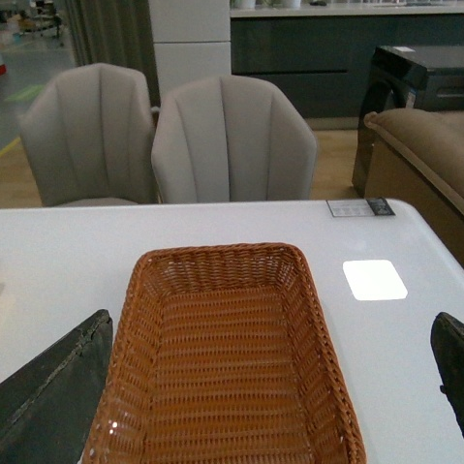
**Question:** Advance the TCP 13 cm along its approach direction: would it remain short of the basket at [232, 358]? Return a boolean.
**Answer:** True

**Question:** In the wrist camera image, what side-to-side and up-down translation aligns the tool tip with the basket at [232, 358] in centimetres? Round it.
**Answer:** Left 2 cm, down 30 cm

